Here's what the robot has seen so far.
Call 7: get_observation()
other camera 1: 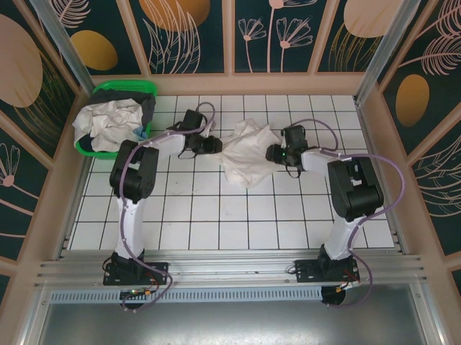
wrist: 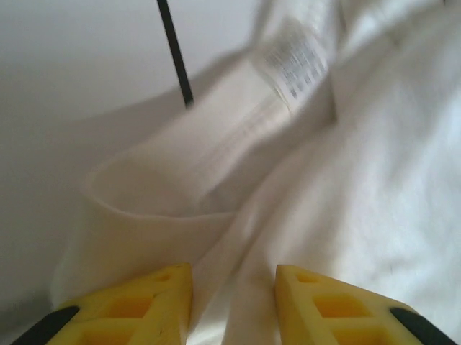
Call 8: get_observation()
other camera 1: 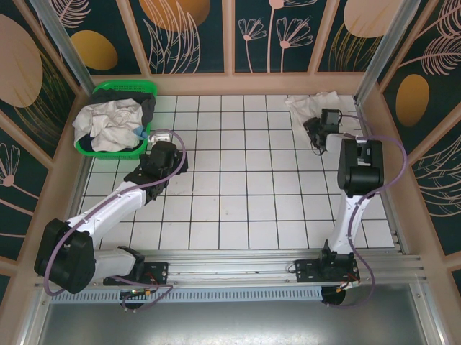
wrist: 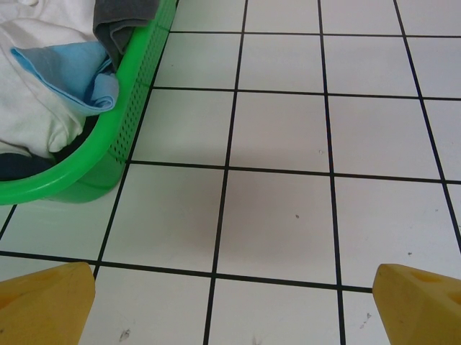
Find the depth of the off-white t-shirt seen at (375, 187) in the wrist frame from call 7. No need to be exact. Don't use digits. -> sixteen centimetres
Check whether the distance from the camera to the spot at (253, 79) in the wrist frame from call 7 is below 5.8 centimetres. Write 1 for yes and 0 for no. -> 0
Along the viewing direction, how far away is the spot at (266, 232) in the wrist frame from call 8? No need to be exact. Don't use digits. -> twenty-four centimetres
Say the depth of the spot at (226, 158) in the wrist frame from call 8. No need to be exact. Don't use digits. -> twenty-eight centimetres
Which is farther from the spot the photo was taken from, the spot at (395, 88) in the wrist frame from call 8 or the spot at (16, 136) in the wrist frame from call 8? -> the spot at (395, 88) in the wrist frame from call 8
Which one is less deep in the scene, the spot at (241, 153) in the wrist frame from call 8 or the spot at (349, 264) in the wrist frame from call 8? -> the spot at (349, 264) in the wrist frame from call 8
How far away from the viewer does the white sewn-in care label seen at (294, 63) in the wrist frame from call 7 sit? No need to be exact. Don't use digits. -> thirteen centimetres
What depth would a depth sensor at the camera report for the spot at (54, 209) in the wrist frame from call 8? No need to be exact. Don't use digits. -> twenty-seven centimetres
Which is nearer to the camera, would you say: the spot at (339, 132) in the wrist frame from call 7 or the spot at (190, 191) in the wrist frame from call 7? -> the spot at (190, 191) in the wrist frame from call 7
